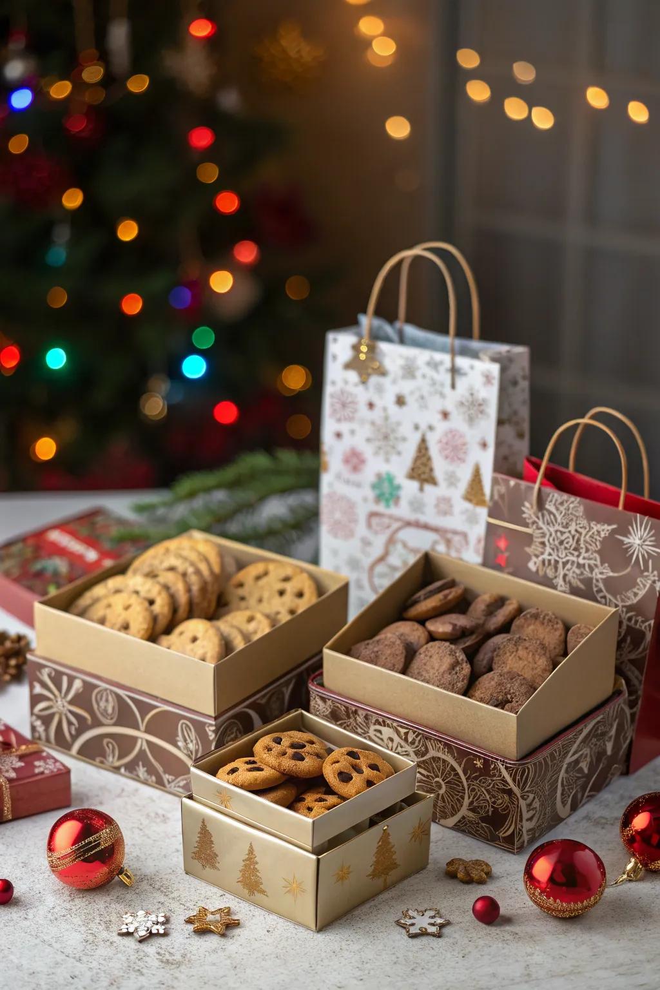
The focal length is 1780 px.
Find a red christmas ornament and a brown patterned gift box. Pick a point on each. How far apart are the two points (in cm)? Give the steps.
Red christmas ornament: pixel (87, 849), depth ≈ 126.5 cm
Brown patterned gift box: pixel (494, 777), depth ≈ 130.9 cm
Gap across the image ≈ 29.6 cm
Depth gap = 130.9 − 126.5 = 4.4 cm
Distance = √(gap across the image² + depth gap²) = √(29.6² + 4.4²) = 29.9 cm
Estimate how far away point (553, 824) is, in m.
1.353
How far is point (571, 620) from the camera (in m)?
1.418
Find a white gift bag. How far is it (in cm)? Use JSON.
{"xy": [410, 441], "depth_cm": 159.2}
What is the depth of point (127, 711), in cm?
140.7
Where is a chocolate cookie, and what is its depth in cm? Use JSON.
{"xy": [292, 753], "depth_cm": 127.2}
